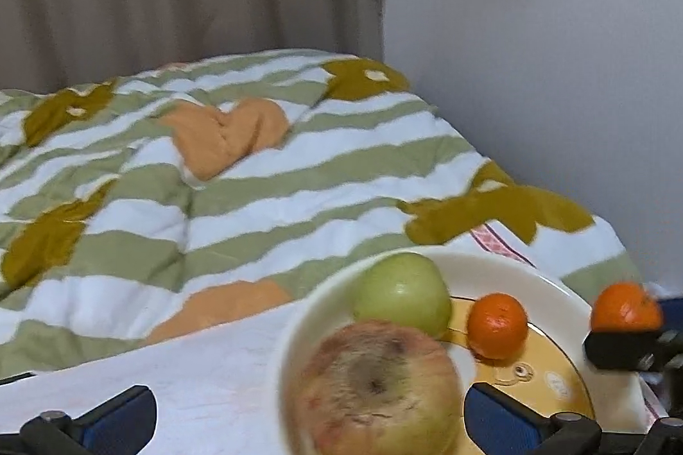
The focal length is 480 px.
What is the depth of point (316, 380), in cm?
20.0
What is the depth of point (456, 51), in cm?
93.9
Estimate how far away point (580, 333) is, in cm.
25.7
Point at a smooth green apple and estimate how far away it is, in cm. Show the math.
Location: (404, 292)
Endpoints: (357, 281), (450, 302)
Apparent size = √((450 − 357)² + (302 − 281)²) = 95 px
Real size ≈ 5.2 cm
Distance = focal length × real size ÷ apparent size = 480 × 5.2 ÷ 95 = 26.3 cm
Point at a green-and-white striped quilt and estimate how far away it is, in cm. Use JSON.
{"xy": [156, 192], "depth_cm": 64.0}
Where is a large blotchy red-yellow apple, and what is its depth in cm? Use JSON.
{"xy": [377, 400], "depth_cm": 18.8}
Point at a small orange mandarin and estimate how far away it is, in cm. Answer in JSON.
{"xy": [497, 324], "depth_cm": 25.1}
